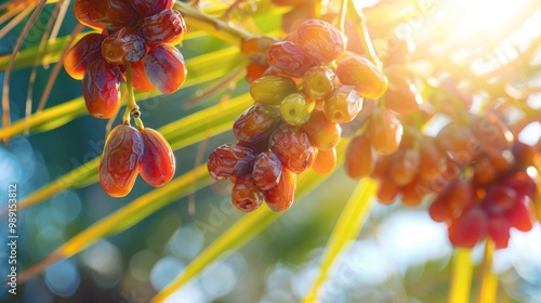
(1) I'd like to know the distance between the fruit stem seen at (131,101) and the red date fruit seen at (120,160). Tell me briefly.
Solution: Close to 0.033 meters.
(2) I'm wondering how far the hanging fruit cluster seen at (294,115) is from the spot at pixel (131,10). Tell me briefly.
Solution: roughly 0.108 meters
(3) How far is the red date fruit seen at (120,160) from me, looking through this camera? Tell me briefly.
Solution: Looks like 0.595 meters.
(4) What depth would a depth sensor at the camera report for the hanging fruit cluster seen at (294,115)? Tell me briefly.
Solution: Looks like 0.607 meters.
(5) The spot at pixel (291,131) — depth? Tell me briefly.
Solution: Around 0.609 meters.
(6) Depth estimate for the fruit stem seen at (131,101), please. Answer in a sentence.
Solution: I'd say 0.591 meters.
